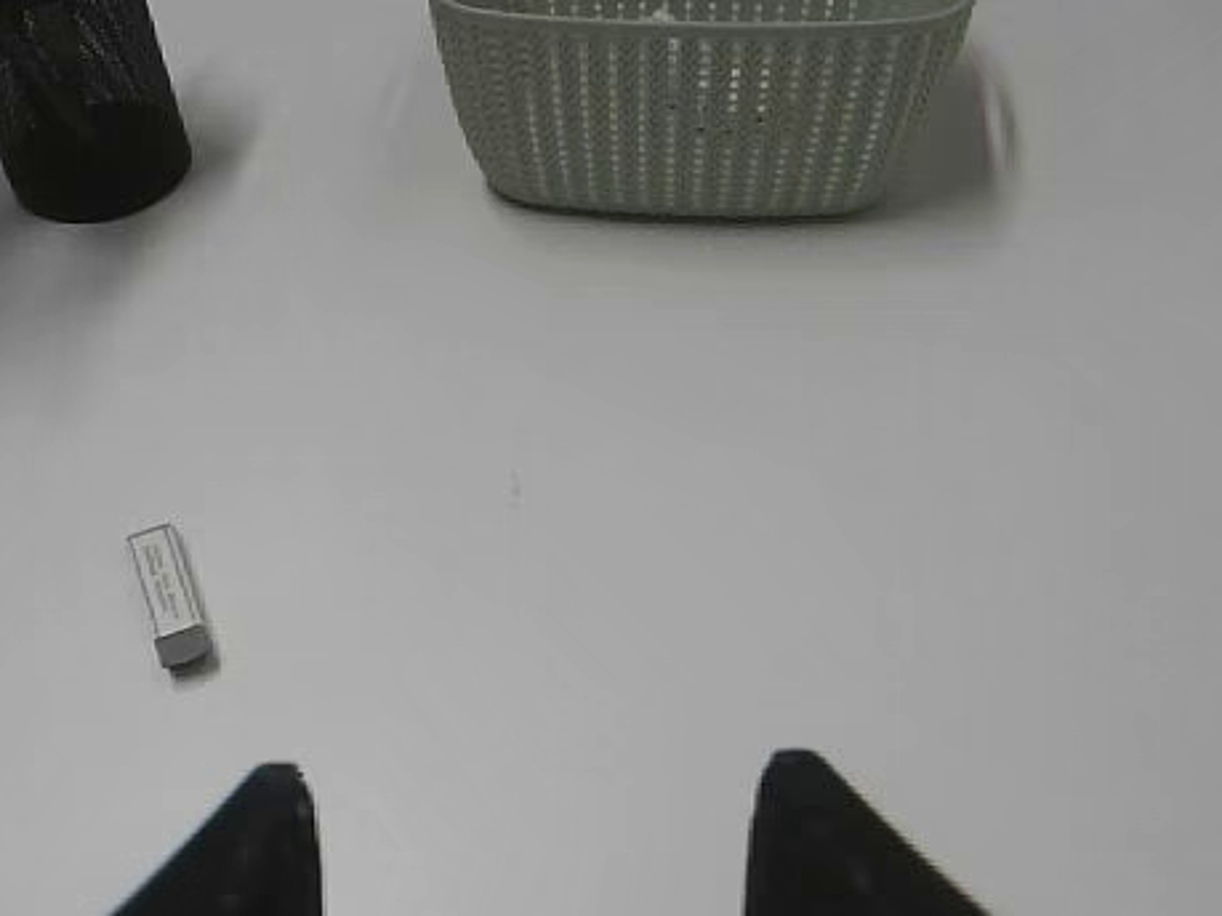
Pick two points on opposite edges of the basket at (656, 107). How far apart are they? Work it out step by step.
Physical span ≈ 16.9 cm
Edges: (456, 109), (925, 109)
Span in the image = 925 − 456 = 469 px
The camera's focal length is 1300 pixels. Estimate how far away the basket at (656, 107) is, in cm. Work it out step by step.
Distance from the camera = focal length × physical span ÷ span in the image = 1300 × 16.9 ÷ 469 = 46.8 cm
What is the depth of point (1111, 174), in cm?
51.1
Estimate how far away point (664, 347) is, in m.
0.47
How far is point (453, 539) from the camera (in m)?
0.41
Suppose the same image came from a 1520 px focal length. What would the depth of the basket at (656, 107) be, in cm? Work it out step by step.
Distance from the camera = focal length × physical span ÷ span in the image = 1520 × 16.9 ÷ 469 = 54.8 cm
